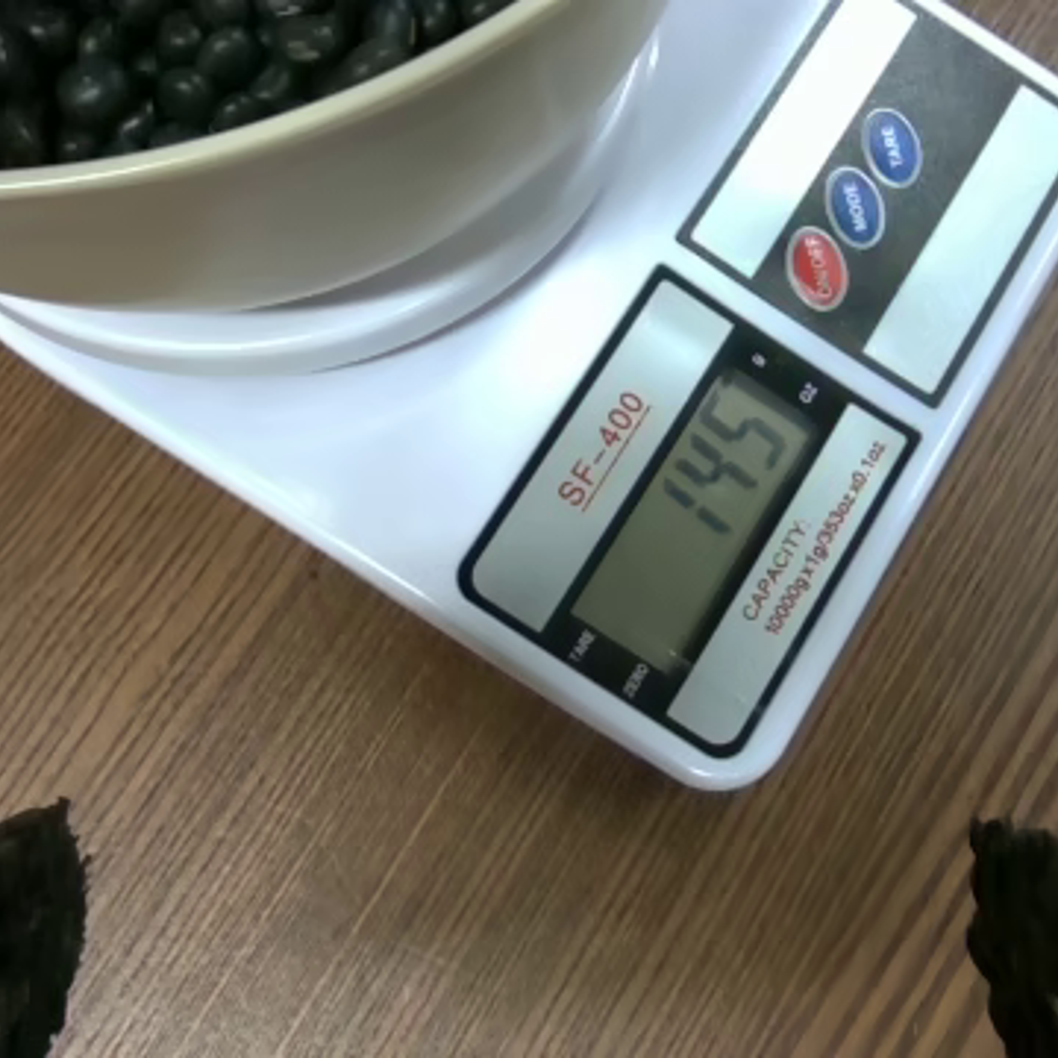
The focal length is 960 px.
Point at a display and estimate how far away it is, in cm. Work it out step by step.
Location: (668, 568)
Edge pixels: (624, 646), (772, 396)
Apparent span = √((772 − 624)² + (646 − 396)²) = 291 px
Real span ≈ 5.1 cm
Distance = focal length × real span / apparent span = 960 × 5.1 / 291 = 16.8 cm
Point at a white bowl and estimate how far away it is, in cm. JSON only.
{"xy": [248, 218], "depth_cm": 9.6}
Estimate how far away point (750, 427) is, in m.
0.17
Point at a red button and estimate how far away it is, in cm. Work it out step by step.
Location: (818, 263)
Edge pixels: (818, 230), (818, 310)
Apparent span = 310 − 230 = 80 px
Real span ≈ 1.5 cm
Distance = focal length × real span / apparent span = 960 × 1.5 / 80 = 18.0 cm
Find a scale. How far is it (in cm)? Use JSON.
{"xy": [601, 427], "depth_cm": 16.3}
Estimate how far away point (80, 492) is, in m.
0.18
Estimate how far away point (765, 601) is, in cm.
16.2
